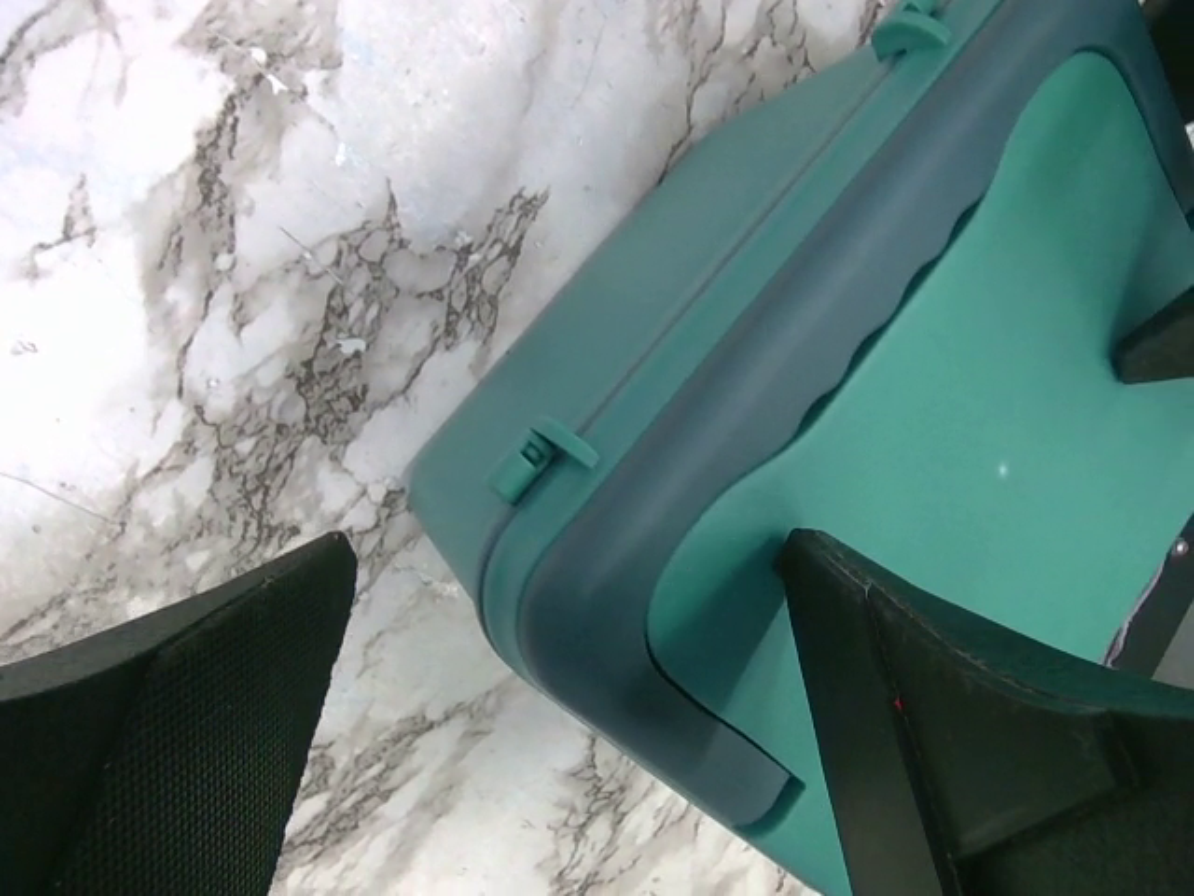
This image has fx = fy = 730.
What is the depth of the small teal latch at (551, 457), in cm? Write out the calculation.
Real size ≈ 2.0 cm
Endpoints: (507, 501), (576, 433)
Size in pixels = √((576 − 507)² + (501 − 433)²) = 97 px
Distance = focal length × real size ÷ size in pixels = 730 × 2.0 ÷ 97 = 15.1 cm
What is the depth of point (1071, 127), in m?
0.167
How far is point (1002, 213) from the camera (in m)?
0.160
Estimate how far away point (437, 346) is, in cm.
26.8
